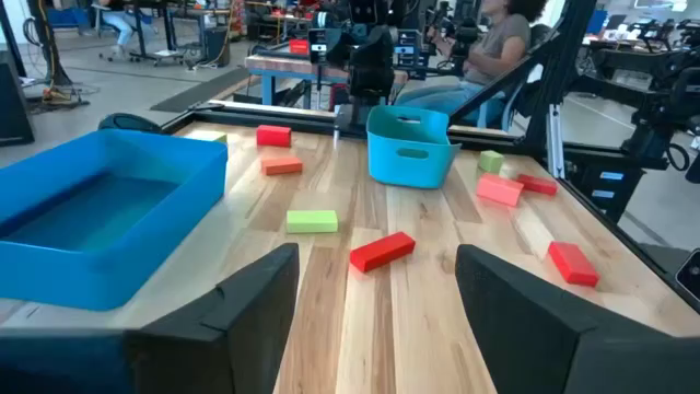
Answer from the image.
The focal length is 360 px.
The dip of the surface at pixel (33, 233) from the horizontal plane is 2 degrees.
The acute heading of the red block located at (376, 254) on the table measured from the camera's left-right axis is 36 degrees.
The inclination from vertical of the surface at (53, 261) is 7 degrees.
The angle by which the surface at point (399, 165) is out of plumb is 8 degrees.
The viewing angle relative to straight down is 62 degrees.
